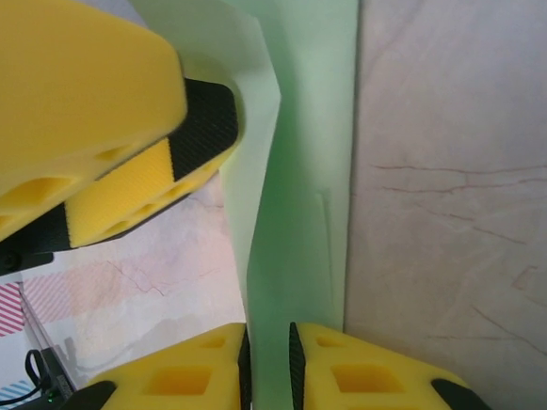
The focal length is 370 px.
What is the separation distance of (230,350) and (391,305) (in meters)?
0.04

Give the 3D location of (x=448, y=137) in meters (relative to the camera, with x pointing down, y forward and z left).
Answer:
(-0.012, 0.066, -0.031)

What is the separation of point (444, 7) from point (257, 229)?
0.221ft

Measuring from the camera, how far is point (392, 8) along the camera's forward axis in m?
0.07

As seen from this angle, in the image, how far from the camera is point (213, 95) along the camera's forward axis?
9.4 centimetres

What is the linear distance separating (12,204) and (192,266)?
8.6 centimetres

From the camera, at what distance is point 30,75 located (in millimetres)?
49

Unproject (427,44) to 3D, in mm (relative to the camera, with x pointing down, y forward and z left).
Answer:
(-29, 66, -28)

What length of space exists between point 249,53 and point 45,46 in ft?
0.18

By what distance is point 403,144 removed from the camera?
7.2cm

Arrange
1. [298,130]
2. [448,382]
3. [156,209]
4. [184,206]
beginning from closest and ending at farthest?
[448,382] → [298,130] → [156,209] → [184,206]

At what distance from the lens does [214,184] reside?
0.12 metres

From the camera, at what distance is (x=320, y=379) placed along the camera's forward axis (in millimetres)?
63

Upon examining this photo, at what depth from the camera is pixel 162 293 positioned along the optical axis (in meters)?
0.17

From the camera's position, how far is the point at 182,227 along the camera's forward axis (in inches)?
5.64

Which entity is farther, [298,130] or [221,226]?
[221,226]

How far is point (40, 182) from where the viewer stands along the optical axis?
63mm

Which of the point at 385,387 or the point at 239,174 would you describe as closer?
the point at 385,387

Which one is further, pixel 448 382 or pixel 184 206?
pixel 184 206

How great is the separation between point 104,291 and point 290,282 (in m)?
0.18

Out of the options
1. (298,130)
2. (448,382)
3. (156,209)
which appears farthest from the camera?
(156,209)

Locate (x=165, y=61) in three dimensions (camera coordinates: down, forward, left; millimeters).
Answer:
(-24, 61, 18)

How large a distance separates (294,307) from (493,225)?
53 mm
